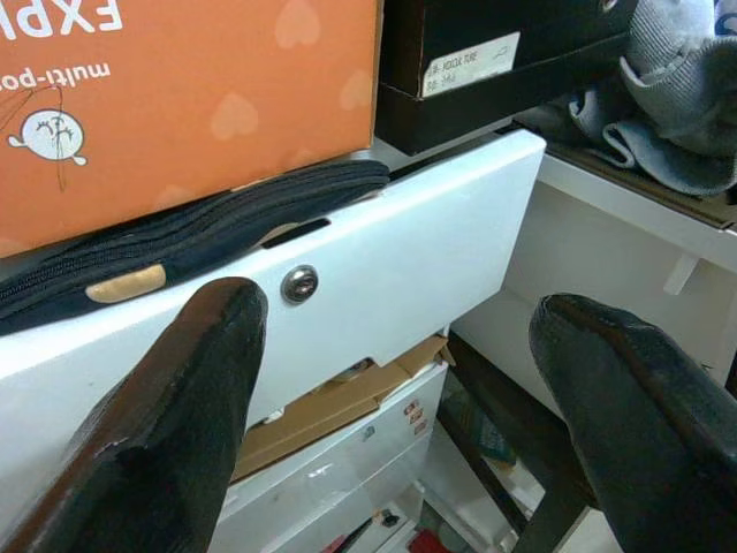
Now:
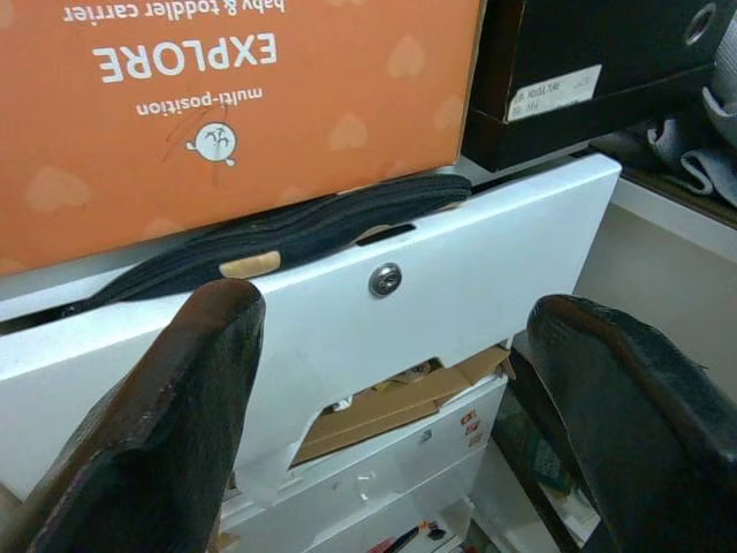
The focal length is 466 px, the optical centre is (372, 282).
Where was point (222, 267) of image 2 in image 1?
[90, 291]
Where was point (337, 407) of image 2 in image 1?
[269, 419]
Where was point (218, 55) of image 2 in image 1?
[32, 19]
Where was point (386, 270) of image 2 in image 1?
[299, 273]
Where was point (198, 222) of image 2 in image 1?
[49, 238]
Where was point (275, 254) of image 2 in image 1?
[158, 268]
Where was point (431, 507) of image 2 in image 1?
[384, 495]
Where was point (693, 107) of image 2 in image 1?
[612, 78]
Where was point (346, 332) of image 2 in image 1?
hidden
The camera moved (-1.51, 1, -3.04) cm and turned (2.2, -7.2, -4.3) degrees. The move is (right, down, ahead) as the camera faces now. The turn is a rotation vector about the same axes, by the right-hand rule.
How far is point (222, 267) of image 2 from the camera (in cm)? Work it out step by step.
In image 1: (90, 291)
Lens distortion: small
Corrected for the turn = (90, 291) rotated by (-2.2, 7.2, 4.3) degrees = (164, 290)
Parallax in x = 164 - 222 = -58 px
Pixels from centre = 164 - 372 = -208 px
Depth = (focal length * move right - pixels from centre * move ahead) / parallax = (466 * (-1.51) - (-208) * (-3.04)) / (-58) = (-703.66 - 632.32) / (-58) = -1335.98 / (-58) = 23.0 cm
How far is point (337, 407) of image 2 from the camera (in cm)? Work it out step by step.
In image 1: (269, 419)
Lens distortion: small
Corrected for the turn = (269, 419) rotated by (-2.2, 7.2, 4.3) degrees = (318, 430)
Parallax in y = 430 - 407 = 23 px
Pixels from centre = 430 - 282 = 148 px
Depth = (focal length * move down - pixels from centre * move ahead) / parallax = (466 * 1 - 148 * (-3.04)) / 23 = (466 - (-449.92)) / 23 = 915.92 / 23 = 39.8 cm
